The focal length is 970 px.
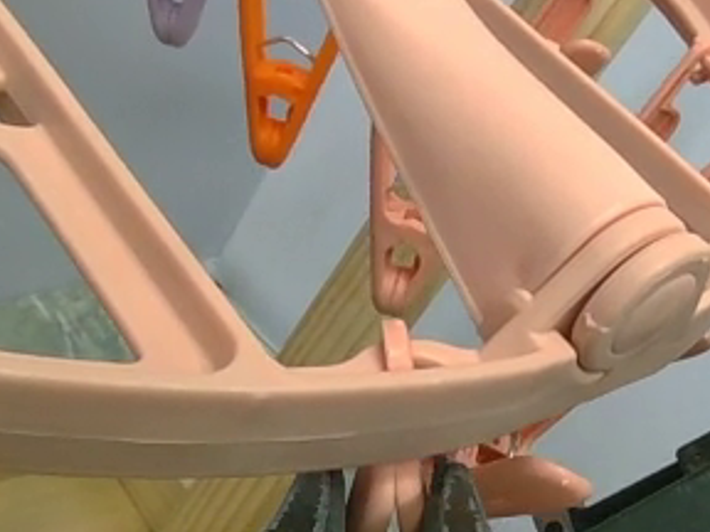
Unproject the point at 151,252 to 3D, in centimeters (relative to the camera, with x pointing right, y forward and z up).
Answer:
(-2.4, 11.8, 0.1)

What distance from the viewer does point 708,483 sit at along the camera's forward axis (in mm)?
198

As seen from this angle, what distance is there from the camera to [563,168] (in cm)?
13.2

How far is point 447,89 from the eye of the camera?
137mm

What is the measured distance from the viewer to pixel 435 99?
0.451 feet

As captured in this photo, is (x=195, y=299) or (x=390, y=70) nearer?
(x=195, y=299)

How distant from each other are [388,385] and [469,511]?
0.019m

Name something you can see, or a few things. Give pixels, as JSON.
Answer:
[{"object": "ring", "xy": [149, 415]}]

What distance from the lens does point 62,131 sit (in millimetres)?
126

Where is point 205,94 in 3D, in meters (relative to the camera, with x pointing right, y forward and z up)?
(-0.110, 0.754, 0.127)

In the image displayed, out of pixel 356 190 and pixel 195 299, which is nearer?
pixel 195 299

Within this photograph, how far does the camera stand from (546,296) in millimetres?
129

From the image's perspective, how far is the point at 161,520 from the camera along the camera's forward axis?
585mm

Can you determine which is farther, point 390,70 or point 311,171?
point 311,171

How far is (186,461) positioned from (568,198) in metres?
0.061

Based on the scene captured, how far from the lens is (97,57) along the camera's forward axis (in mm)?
648

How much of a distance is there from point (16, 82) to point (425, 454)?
2.80 inches
